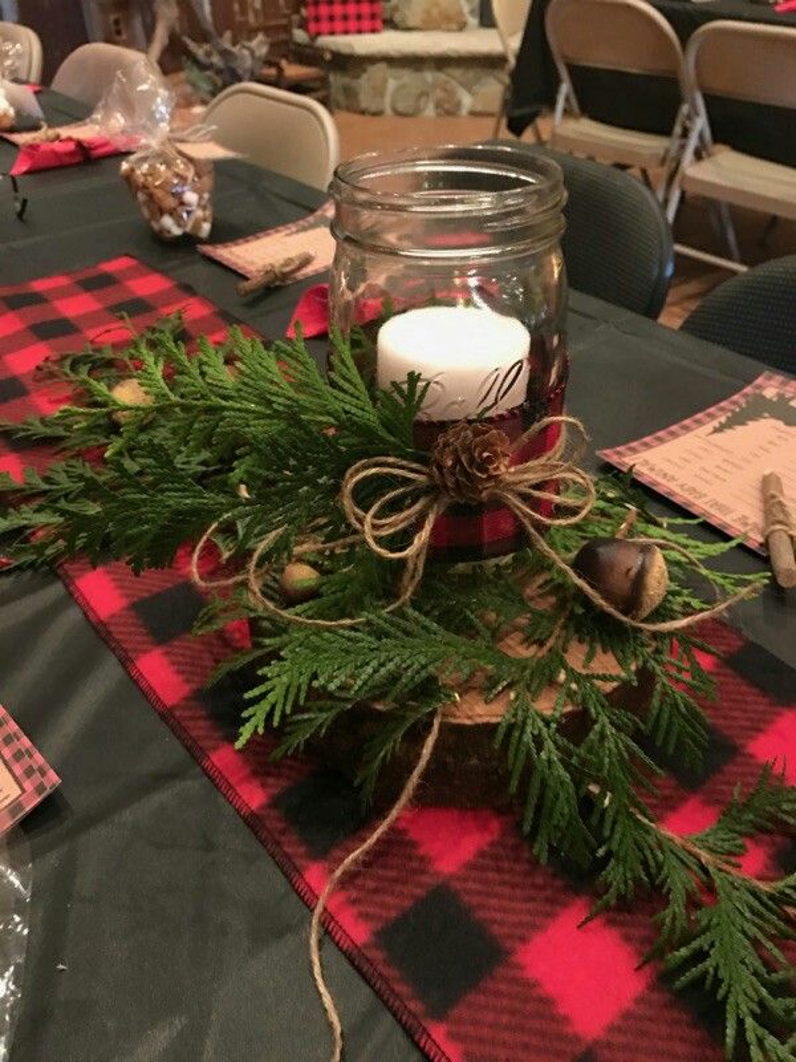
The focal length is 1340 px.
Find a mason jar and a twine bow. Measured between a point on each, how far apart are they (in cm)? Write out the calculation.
Mason jar: at (451, 270), depth ≈ 57.6 cm
Twine bow: at (434, 503), depth ≈ 54.1 cm
Offset in the image plane ≈ 10.2 cm
Depth offset = 57.6 − 54.1 = 3.5 cm
Total distance = √(offset in the image plane² + depth offset²) = √(10.2² + 3.5²) = 10.8 cm
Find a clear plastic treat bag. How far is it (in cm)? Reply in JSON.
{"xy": [157, 155], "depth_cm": 113.9}
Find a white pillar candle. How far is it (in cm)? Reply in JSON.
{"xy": [457, 359], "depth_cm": 55.1}
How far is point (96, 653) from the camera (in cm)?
66.2
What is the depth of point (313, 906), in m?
0.534
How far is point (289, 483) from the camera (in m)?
0.554
